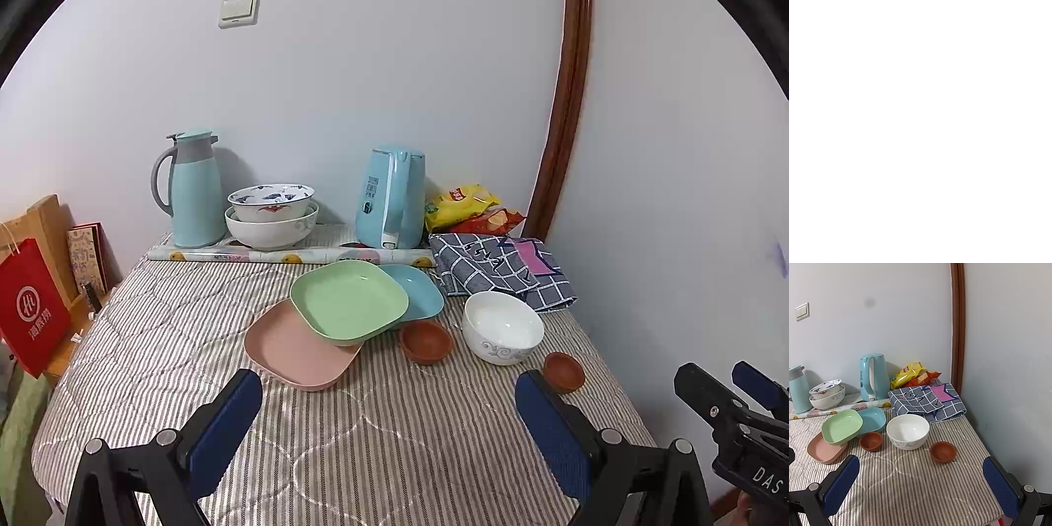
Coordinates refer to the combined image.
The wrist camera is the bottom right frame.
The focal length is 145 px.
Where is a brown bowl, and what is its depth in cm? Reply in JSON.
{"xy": [943, 451], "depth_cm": 39.7}
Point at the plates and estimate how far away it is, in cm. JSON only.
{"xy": [841, 426], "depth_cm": 44.3}
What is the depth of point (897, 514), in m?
0.258
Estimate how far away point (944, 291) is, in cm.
53.4
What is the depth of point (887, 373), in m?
0.622
